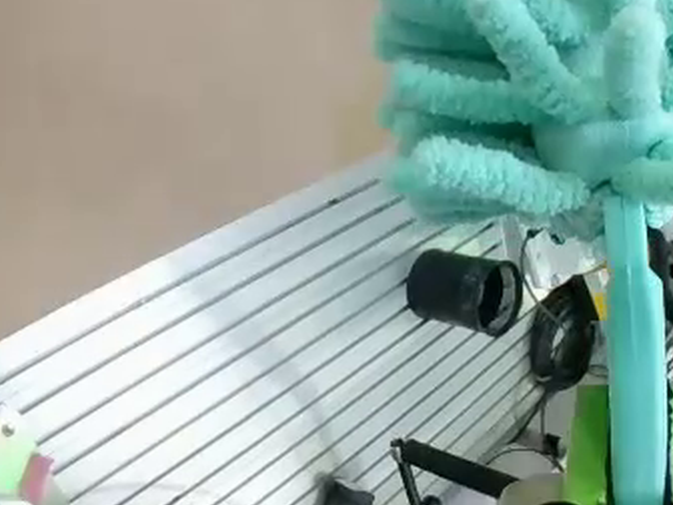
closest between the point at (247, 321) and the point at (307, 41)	The point at (307, 41)
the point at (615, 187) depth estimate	117mm
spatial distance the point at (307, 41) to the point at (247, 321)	275mm
